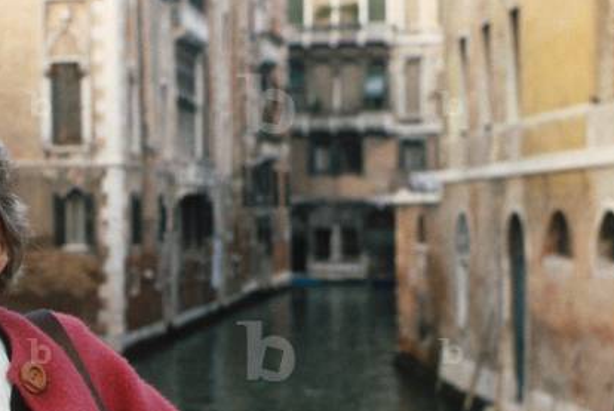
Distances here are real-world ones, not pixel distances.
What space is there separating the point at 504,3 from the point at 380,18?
31877mm

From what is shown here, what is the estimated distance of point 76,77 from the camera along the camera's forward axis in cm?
2540

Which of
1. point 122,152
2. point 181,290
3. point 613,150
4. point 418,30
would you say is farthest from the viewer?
point 418,30

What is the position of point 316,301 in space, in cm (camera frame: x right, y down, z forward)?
(28, 288, 4279)

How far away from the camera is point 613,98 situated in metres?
14.5

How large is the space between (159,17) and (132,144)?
12.3ft

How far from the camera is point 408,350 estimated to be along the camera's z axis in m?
25.6

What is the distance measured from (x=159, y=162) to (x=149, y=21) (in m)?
3.00

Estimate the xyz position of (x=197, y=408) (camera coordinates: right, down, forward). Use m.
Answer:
(-1.64, 3.06, 21.34)

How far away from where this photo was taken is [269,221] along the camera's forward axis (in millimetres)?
46306

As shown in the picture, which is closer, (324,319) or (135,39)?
(135,39)

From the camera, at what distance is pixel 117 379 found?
1959mm

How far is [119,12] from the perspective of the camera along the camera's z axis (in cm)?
2540

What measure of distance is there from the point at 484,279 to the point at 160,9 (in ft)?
39.1

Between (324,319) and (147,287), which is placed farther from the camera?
(324,319)

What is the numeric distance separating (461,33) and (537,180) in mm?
4703

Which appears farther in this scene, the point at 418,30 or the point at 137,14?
the point at 418,30

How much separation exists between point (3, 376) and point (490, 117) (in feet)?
58.4

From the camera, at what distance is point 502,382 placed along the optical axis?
18519 millimetres

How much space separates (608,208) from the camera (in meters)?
14.5

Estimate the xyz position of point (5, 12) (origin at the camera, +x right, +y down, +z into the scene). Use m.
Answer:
(-5.45, -3.49, 25.45)

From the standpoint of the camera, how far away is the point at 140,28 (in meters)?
27.0

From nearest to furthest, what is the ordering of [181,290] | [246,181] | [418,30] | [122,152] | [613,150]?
[613,150] → [122,152] → [181,290] → [246,181] → [418,30]
